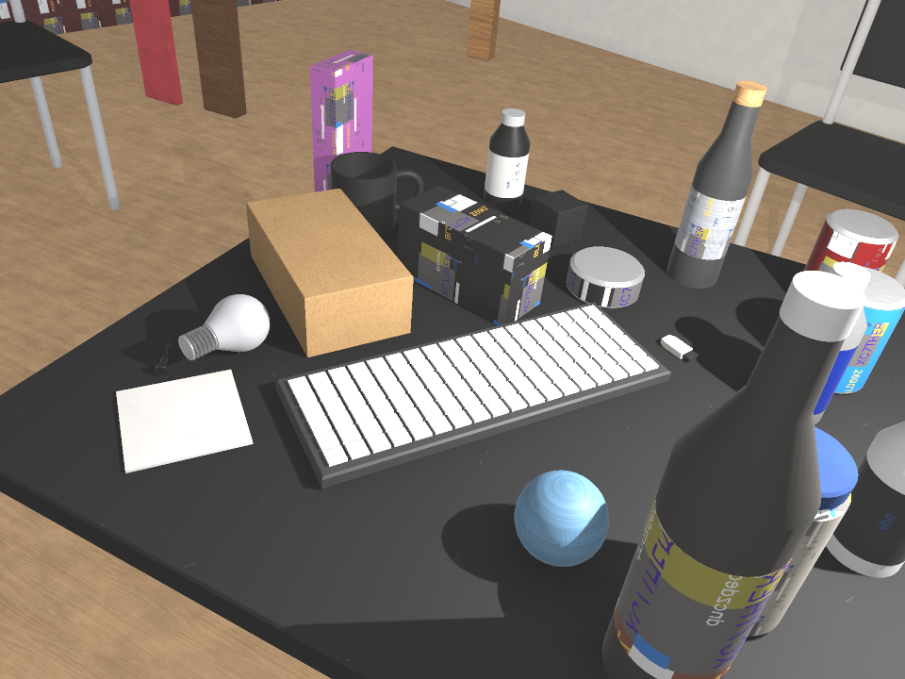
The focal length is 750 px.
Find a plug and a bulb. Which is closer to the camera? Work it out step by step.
Plug: at (678, 348), depth: about 77.3 cm
Bulb: at (228, 328), depth: about 69.1 cm
Compare the depths: 69.1 < 77.3
Closer: bulb
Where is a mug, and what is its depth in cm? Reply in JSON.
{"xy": [371, 190], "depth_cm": 88.5}
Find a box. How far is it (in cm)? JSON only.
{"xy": [340, 110], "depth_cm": 92.5}
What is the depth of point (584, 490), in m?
0.53
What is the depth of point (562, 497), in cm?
52.4
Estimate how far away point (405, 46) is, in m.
3.86
